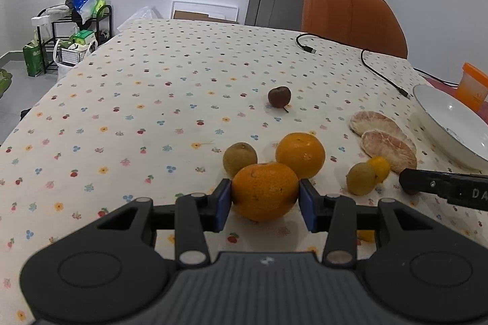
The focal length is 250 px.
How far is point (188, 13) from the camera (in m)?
1.48
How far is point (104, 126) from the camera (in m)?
0.19
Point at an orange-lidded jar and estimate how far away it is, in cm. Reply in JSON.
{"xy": [476, 84], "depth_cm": 41.1}
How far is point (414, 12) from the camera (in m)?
1.17
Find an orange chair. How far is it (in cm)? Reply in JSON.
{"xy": [349, 18], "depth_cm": 70.6}
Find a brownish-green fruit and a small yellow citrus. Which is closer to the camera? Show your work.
Brownish-green fruit: pixel (240, 158), depth ≈ 17.4 cm
Small yellow citrus: pixel (380, 168), depth ≈ 19.8 cm
Comparison: 17.4 < 19.8
Closer to the camera: brownish-green fruit
